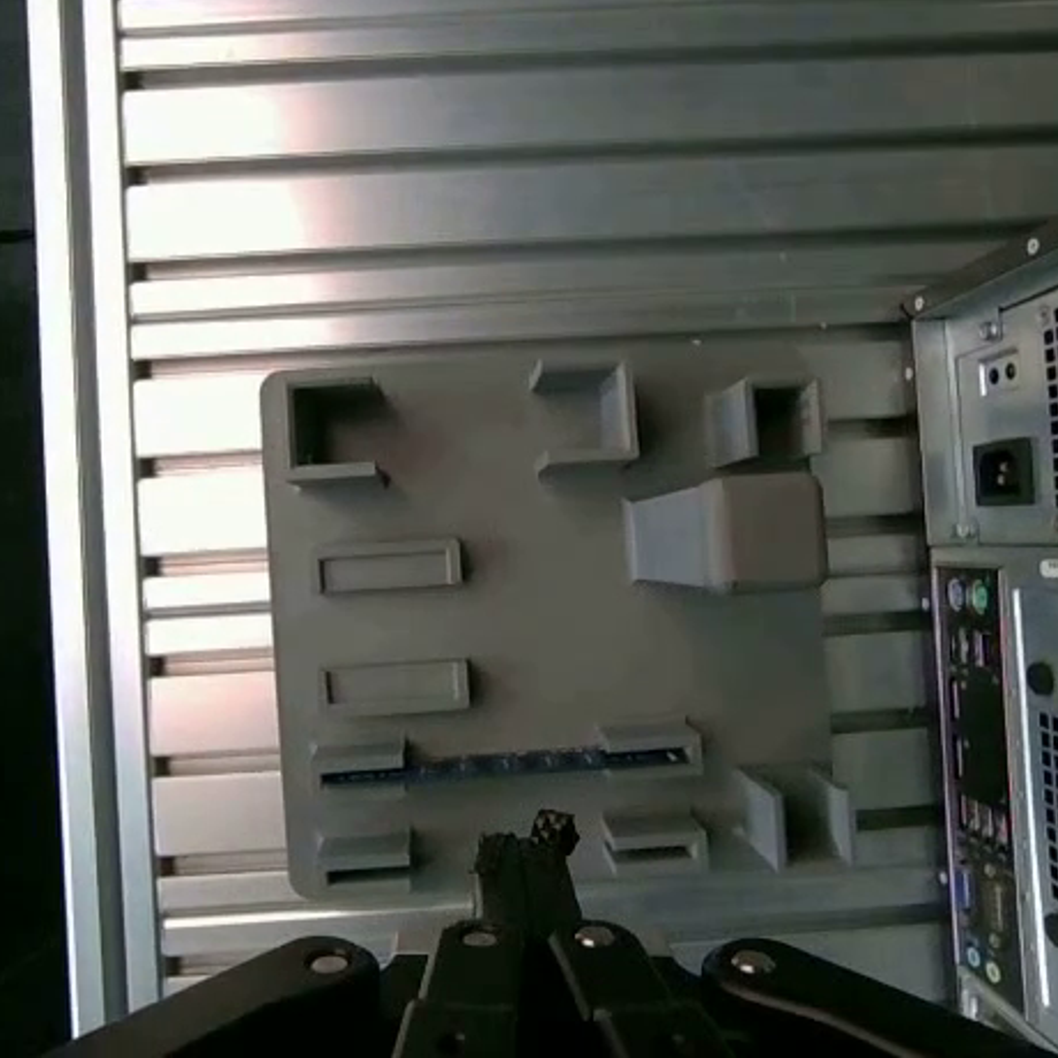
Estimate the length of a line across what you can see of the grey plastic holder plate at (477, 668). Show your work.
Actual size ≈ 21.7 cm
Edge pixels: (273, 634), (817, 598)
Size in the image = √((817 − 273)² + (634 − 598)²) = 545 px
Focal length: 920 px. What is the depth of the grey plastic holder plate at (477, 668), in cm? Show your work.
Depth = focal length × actual size / size in the image = 920 × 21.7 / 545 = 36.6 cm
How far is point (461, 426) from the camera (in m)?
0.364
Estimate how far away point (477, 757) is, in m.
0.355
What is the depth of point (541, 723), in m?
0.360
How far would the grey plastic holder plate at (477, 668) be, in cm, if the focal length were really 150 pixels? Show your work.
Depth = focal length × actual size / size in the image = 150 × 21.7 / 545 = 6.0 cm
